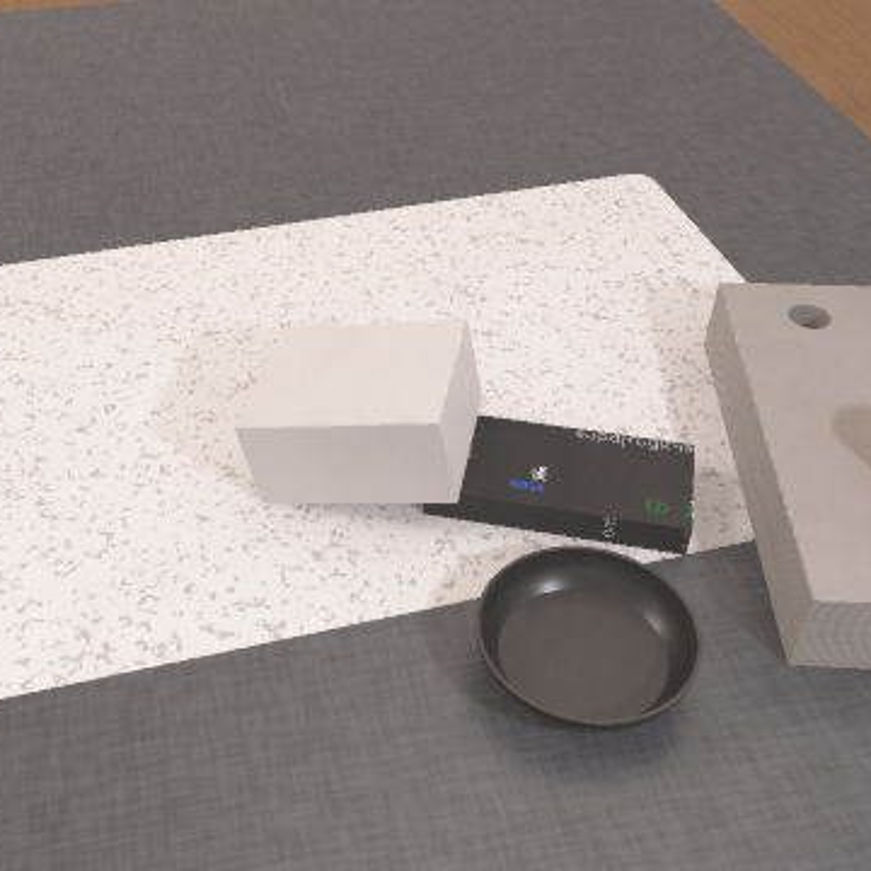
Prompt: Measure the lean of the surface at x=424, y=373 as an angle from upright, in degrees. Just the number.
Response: 78

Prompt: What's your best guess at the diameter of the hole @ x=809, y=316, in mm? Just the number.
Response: 18

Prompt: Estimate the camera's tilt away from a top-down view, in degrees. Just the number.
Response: 48

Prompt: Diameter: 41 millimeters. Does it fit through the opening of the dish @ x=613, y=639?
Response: Yes.

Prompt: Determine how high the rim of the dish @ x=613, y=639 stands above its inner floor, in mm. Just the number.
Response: 14

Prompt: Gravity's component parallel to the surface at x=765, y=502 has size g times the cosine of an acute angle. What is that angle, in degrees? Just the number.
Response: 0

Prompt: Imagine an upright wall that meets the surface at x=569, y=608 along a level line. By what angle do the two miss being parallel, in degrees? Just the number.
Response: 90

